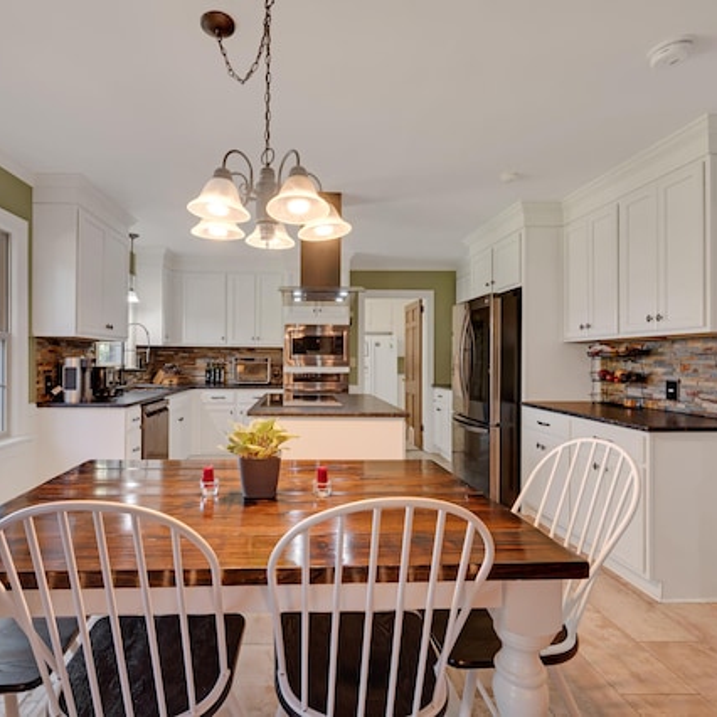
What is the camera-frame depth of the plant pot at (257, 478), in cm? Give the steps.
Opposite edges: (259, 457), (259, 500)
Real span across the view ≈ 12.9 cm
Apparent span = 500 - 457 = 43 px
Focal length ≈ 500 px
Depth = focal length * real span / apparent span = 500 * 12.9 / 43 = 150.0 cm
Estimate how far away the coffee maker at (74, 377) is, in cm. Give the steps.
Opposite edges: (76, 356), (76, 404)
Real span across the view ≈ 33.3 cm
Apparent span = 404 - 356 = 48 px
Depth = focal length * real span / apparent span = 500 * 33.3 / 48 = 346.9 cm
